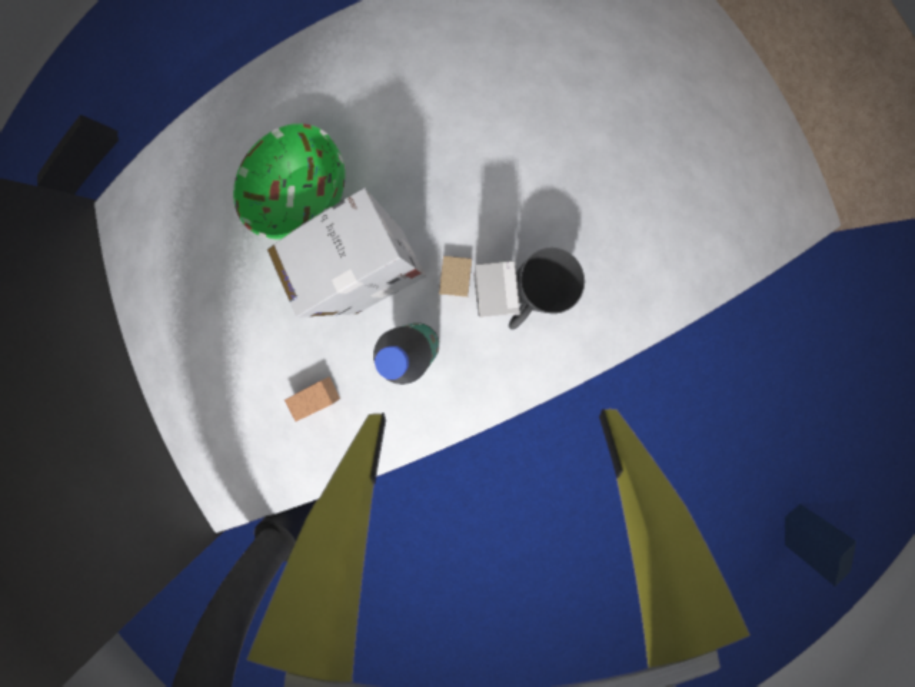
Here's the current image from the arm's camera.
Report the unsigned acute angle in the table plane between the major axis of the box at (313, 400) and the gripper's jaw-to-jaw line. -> 25 degrees
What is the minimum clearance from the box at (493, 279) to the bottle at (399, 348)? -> 62 mm
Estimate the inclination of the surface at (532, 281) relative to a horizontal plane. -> 0 degrees
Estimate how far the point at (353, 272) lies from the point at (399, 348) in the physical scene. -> 83 mm
